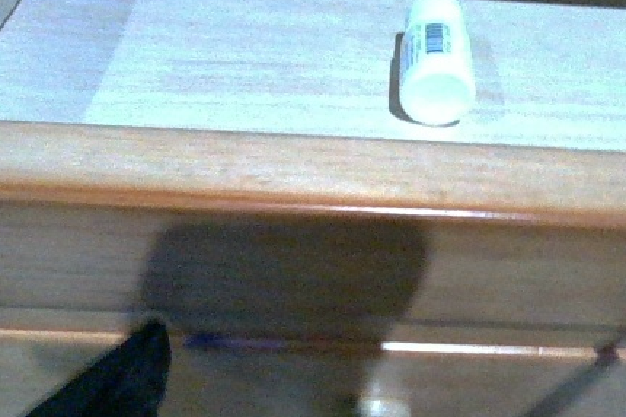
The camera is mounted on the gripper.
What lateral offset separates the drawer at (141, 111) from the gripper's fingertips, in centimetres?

Left: 9.3 centimetres

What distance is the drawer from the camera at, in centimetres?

23.9 centimetres

